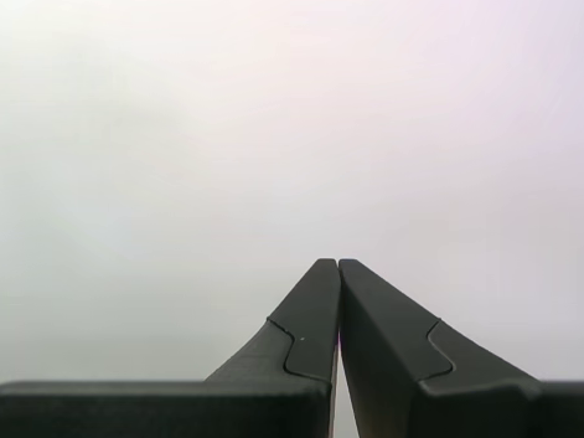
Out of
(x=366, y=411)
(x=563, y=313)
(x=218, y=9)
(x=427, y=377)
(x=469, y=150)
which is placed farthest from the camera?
(x=563, y=313)

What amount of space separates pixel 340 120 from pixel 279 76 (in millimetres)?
133

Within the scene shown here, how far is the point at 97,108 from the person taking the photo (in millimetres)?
863

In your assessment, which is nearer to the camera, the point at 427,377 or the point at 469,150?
the point at 427,377

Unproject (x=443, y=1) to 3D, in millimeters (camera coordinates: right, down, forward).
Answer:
(256, -367, 801)

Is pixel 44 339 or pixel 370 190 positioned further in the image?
pixel 44 339

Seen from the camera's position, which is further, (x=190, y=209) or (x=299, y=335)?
(x=190, y=209)

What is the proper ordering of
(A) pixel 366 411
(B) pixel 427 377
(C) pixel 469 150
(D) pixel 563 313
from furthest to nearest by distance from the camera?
(D) pixel 563 313
(C) pixel 469 150
(A) pixel 366 411
(B) pixel 427 377

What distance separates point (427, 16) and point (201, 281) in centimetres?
64.1

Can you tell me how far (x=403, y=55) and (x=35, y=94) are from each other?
25.62 inches

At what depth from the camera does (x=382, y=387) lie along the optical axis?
0.242ft

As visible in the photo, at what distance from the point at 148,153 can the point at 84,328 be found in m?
0.395

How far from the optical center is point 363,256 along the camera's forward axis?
0.958m

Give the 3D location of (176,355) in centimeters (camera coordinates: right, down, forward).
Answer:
(-23.9, 28.2, 103.2)

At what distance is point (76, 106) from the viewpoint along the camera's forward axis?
2.825 ft

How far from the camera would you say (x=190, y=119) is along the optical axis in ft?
2.852

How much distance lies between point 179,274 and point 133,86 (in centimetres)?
36.8

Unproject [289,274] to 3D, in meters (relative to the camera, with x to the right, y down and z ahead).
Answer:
(-0.005, 0.109, 0.972)

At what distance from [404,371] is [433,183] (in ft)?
2.900

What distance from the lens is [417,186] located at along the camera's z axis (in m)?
0.910

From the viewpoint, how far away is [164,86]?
0.850m

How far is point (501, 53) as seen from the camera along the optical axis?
2.717 ft

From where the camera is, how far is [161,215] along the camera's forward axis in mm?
930
